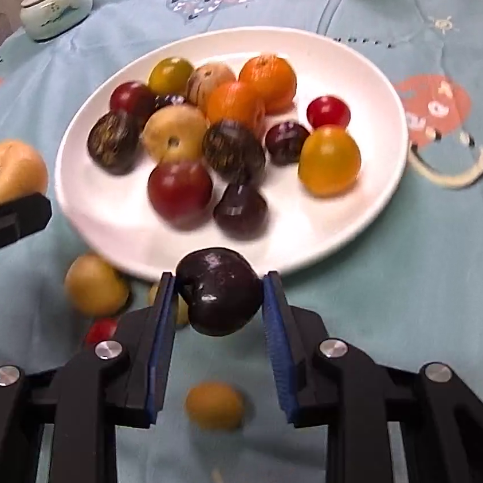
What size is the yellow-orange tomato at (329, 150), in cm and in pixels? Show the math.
True size: about 4.3 cm
Edge pixels: (329, 125), (329, 196)
Size in pixels = 196 - 125 = 71 px
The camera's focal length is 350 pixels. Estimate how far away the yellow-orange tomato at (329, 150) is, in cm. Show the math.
Distance from the camera = focal length * true size / size in pixels = 350 * 4.3 / 71 = 21.2 cm
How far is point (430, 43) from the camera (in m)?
0.30
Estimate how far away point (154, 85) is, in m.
0.28
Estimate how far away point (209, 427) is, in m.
0.14
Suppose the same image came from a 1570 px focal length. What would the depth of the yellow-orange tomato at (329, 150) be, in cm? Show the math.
Distance from the camera = focal length * true size / size in pixels = 1570 * 4.3 / 71 = 95.1 cm
